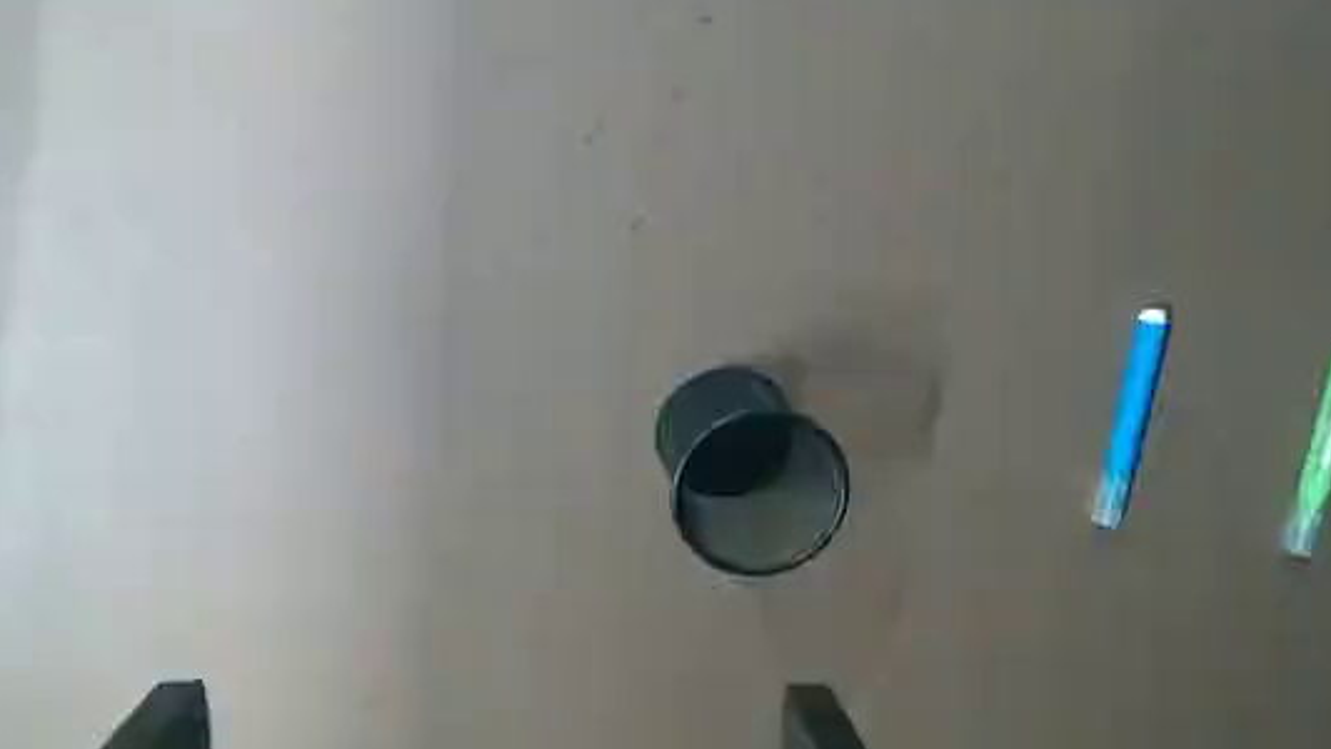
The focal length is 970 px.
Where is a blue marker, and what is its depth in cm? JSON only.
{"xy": [1137, 393], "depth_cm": 57.5}
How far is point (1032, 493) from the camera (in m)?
0.59
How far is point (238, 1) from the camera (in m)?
0.52
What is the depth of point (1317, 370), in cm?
57.3
